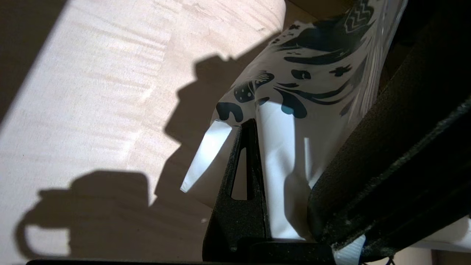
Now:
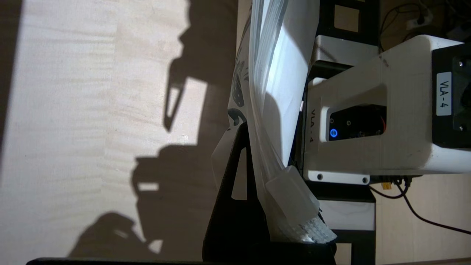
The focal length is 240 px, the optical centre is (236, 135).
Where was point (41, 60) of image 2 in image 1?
[79, 47]
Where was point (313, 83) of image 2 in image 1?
hidden
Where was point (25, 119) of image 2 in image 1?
[38, 108]
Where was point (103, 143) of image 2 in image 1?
[127, 158]
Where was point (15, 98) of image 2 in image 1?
[33, 81]
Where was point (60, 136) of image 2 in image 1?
[76, 139]
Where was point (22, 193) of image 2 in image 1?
[0, 207]
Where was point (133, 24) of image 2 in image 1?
[187, 38]
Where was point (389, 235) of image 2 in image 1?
out of view
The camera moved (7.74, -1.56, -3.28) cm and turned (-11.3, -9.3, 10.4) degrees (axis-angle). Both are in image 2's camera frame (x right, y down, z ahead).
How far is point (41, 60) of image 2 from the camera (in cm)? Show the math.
Same point in image 1: (79, 47)
Lens distortion: small
Corrected for the turn = (79, 47) rotated by (11.3, 9.3, -10.4) degrees = (103, 28)
Shift in x = 103 - 41 = 62 px
Pixels from centre = 103 - 236 = -133 px
Depth = (focal length * move right - pixels from centre * move ahead) / shift = (240 * 7.74 - (-133) * (-3.28)) / 62 = (1857.6 - 436.24) / 62 = 1421.36 / 62 = 22.9 cm
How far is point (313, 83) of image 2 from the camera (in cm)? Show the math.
Same point in image 1: hidden, so can't triangulate
Depth by eye: about 46.5 cm
